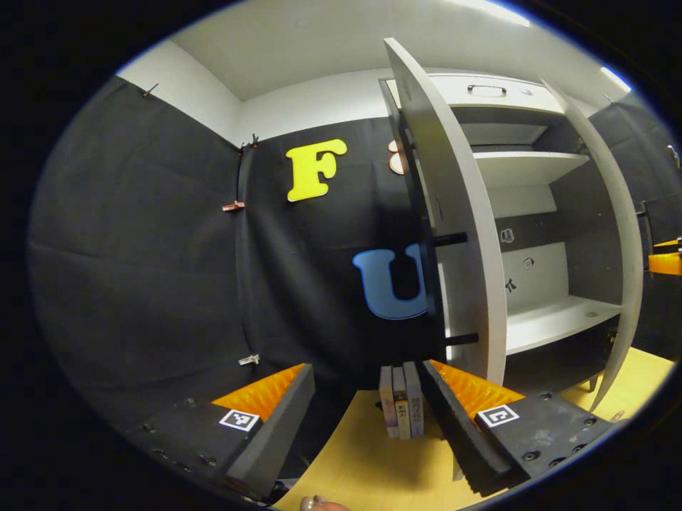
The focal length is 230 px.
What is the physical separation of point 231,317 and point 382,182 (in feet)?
2.703

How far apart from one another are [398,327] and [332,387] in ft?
1.361

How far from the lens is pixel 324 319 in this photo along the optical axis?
81.1 cm

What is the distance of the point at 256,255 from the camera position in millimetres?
884

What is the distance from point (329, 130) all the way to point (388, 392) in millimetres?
1112

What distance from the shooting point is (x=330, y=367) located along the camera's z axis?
79.6cm

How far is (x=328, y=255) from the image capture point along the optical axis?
2.695 feet

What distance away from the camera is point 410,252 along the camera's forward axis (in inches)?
29.70

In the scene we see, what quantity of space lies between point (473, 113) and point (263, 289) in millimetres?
978

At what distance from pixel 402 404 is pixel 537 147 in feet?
3.414

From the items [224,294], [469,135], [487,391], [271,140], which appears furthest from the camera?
[271,140]

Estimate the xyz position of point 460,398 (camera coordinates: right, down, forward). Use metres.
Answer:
(0.055, 0.079, 0.077)

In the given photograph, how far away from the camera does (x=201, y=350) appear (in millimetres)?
601

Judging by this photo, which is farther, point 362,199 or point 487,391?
point 362,199

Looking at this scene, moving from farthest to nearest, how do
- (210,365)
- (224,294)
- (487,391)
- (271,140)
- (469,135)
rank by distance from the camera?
(271,140) > (224,294) > (210,365) > (469,135) > (487,391)

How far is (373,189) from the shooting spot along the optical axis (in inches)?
31.48

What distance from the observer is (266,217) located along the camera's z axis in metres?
0.878

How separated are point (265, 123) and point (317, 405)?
1645mm

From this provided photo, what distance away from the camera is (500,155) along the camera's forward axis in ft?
1.195

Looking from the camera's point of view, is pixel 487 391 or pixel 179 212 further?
pixel 179 212

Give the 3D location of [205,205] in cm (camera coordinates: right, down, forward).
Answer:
(-51.8, -21.4, 73.5)

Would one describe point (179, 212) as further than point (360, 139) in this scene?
No

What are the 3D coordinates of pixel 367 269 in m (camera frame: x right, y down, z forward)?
(0.093, 0.055, 0.788)
